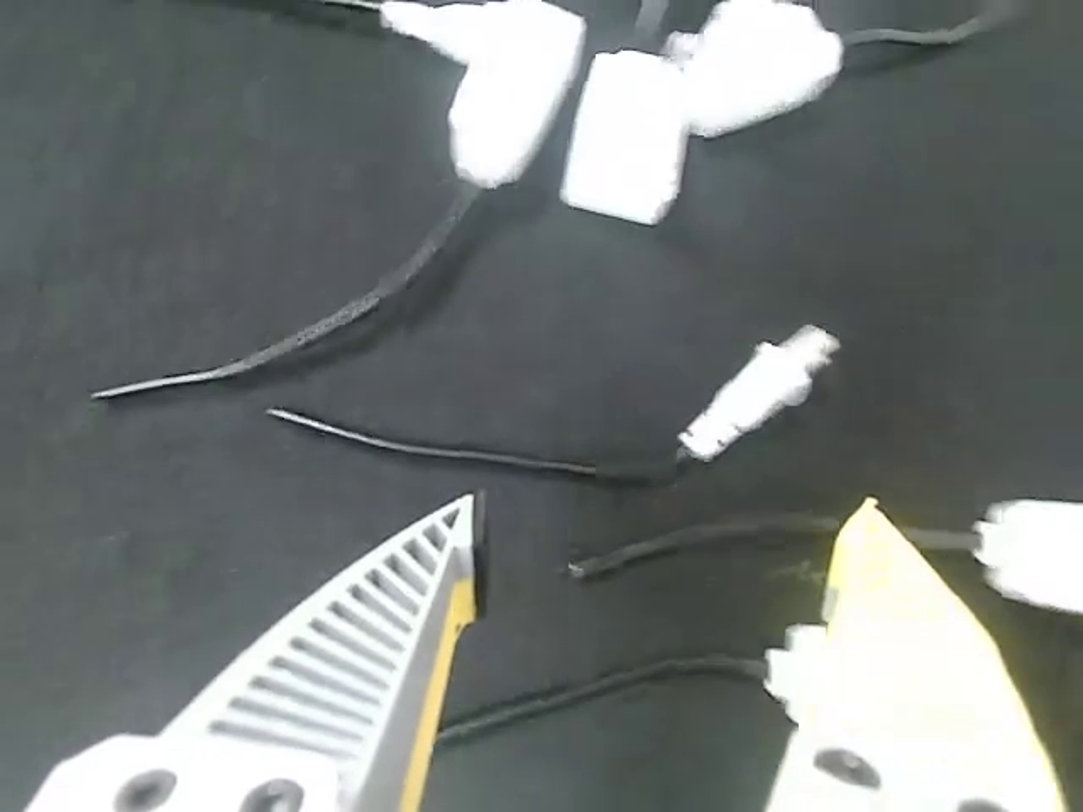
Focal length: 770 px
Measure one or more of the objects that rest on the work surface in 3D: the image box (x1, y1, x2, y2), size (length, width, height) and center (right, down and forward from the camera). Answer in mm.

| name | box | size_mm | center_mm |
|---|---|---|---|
| white connector with cable | [680, 325, 839, 462] | [53, 20, 19] | [67, -3, 242] |
| white plastic block | [562, 51, 687, 225] | [53, 37, 21] | [29, -89, 251] |

